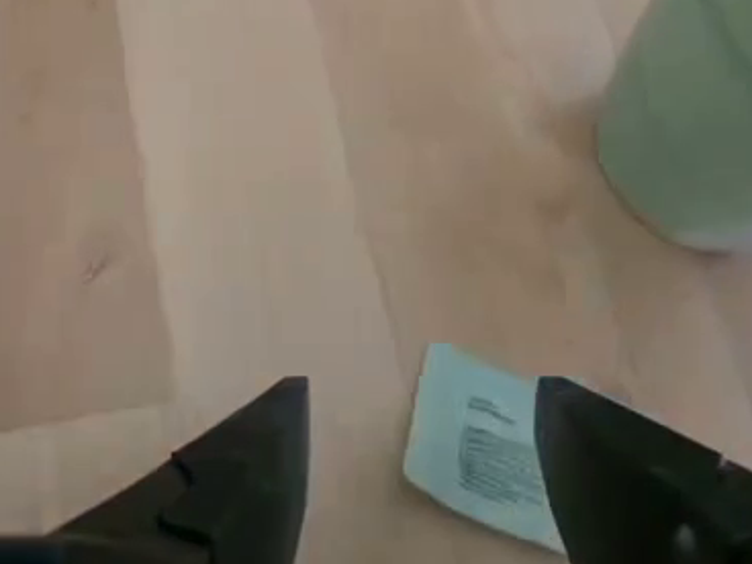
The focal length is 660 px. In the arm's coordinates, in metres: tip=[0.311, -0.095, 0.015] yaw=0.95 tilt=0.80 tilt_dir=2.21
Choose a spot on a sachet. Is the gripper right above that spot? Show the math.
Sachet: pixel (483, 448)
Spot straight below the gripper: (370, 430)
Error right in the image ≈ 0.025 m
Error up in the image ≈ -0.002 m
Image right, in the arm's axes = (cos(yaw), sin(yaw)) = (cos(0.95), sin(0.95)) = (0.582, 0.813)
Image up, in the arm's axes = (-sin(yaw), cos(yaw)) = (-0.813, 0.582)
Move = error right × image right + error up × image up = 0.025 × (0.582, 0.813) + (-0.002) × (-0.813, 0.582) = (0.016, 0.019) m
New position = tip + move = (0.311, -0.095) + (0.016, 0.019) = (0.327, -0.076) m
Length of the move = √(0.016² + 0.019²) = 0.025 m
Lined up (within 0.02 m)? 0.025 ≥ 0.02, so no
